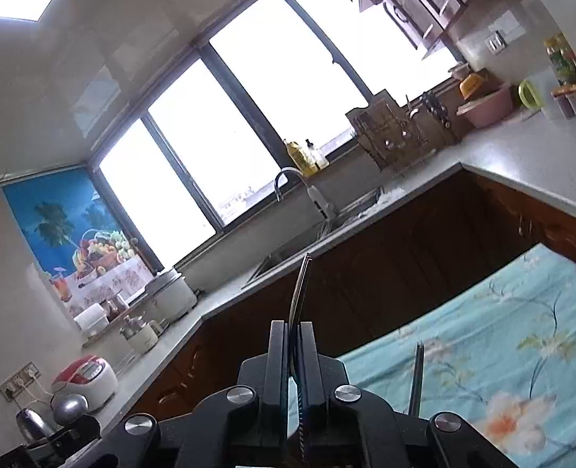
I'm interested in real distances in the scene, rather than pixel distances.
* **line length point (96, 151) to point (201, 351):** 1.7 meters
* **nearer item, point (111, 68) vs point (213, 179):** point (111, 68)
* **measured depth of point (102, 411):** 0.9 meters
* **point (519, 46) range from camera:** 0.9 meters
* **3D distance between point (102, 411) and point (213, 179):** 1.5 meters
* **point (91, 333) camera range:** 1.4 meters
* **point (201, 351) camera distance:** 1.4 meters
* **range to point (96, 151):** 2.1 meters
